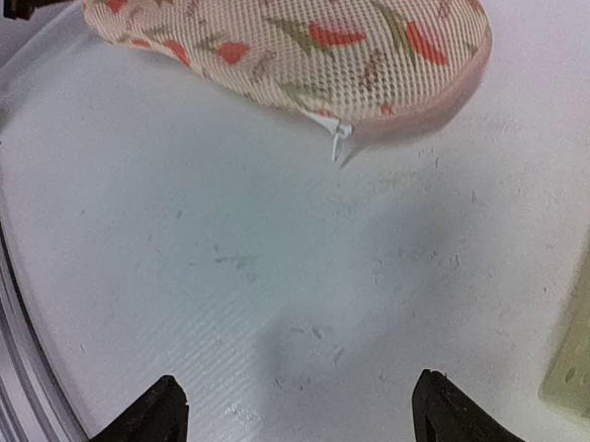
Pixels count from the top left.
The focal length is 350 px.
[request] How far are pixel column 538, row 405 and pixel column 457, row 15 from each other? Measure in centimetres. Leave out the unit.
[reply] 21.3
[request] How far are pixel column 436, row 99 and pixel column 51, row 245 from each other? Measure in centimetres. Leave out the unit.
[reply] 26.9
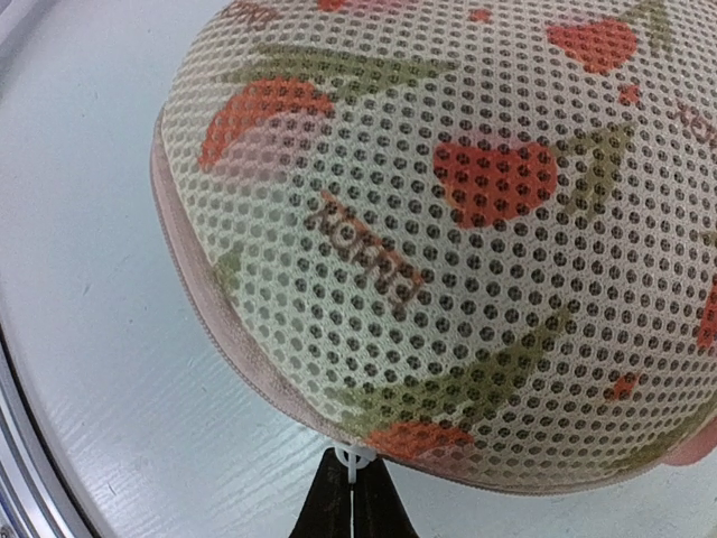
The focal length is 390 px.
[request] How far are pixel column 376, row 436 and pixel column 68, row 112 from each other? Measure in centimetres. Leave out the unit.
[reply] 22.6
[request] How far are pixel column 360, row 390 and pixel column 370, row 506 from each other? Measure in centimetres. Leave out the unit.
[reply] 2.4
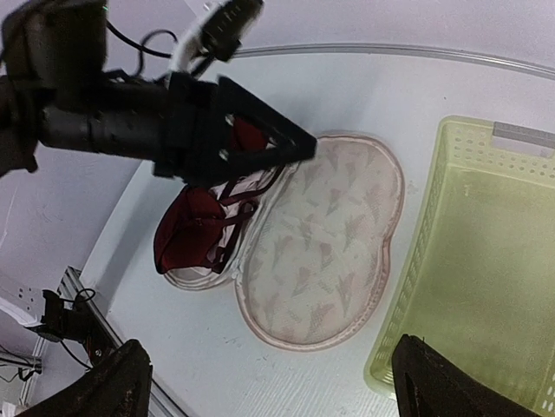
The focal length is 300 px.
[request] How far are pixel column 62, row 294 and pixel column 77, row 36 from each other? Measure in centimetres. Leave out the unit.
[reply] 71.5
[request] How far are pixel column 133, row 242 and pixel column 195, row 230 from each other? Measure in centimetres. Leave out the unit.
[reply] 22.4
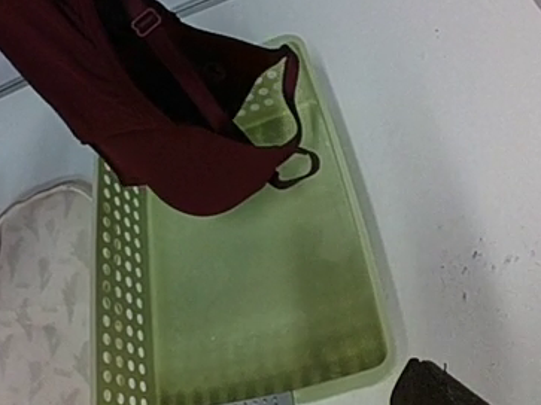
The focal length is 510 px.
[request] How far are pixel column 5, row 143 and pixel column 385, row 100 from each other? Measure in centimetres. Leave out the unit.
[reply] 51.2
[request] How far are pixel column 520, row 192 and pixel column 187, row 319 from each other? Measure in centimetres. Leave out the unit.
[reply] 29.3
